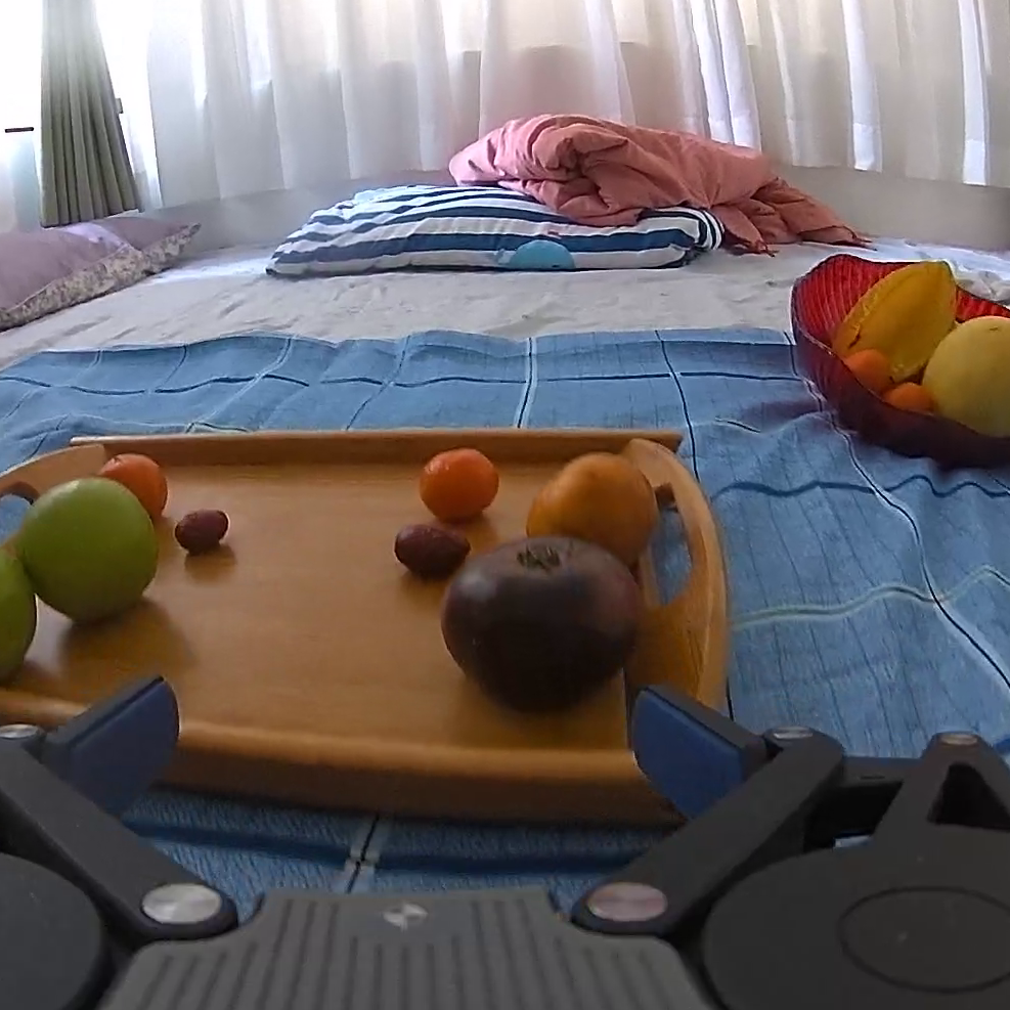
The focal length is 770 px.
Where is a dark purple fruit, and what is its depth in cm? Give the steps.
Pixel: (538, 617)
Endpoints: (477, 683), (608, 551)
Apparent size = √((608 − 477)² + (683 − 551)²) = 186 px
Actual size ≈ 5.9 cm
Distance = focal length × actual size / apparent size = 770 × 5.9 / 186 = 24.4 cm
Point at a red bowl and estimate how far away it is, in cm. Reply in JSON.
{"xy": [834, 284], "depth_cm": 50.0}
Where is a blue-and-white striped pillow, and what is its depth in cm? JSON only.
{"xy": [402, 224], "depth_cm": 115.2}
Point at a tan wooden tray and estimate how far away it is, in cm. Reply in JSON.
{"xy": [316, 682], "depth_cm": 26.5}
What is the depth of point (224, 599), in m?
0.319
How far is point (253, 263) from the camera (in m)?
1.490
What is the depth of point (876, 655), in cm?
23.5
